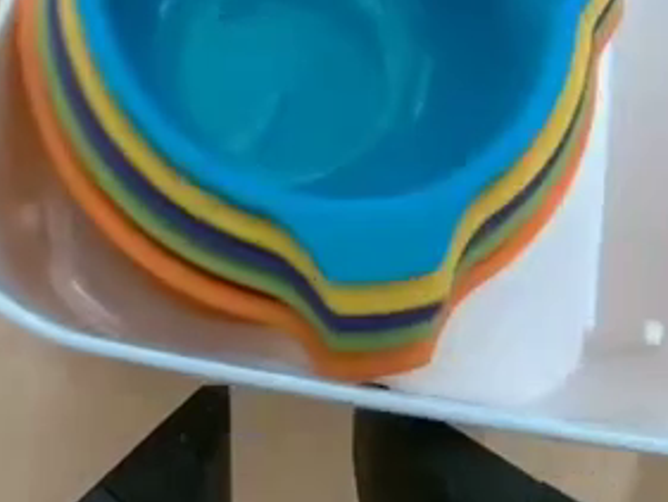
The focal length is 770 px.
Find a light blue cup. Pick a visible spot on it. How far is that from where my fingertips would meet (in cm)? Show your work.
Where the fingertips would meet: pixel (296, 432), depth ≈ 11.0 cm
Light blue cup: pixel (338, 5), depth ≈ 11.7 cm
Ahead = object depth - fingertip depth = 11.7 - 11.0 = 0.7 cm
Right of the fingertips ≈ 0.7 cm
Down from the fingertips ≈ -6.3 cm
Distance = √(ahead² + right² + down²) = √(0.7² + 0.7² + (-6.3)²) = 6.4 cm
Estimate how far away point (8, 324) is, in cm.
15.8
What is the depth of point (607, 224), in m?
0.18
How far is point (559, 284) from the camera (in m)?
0.18
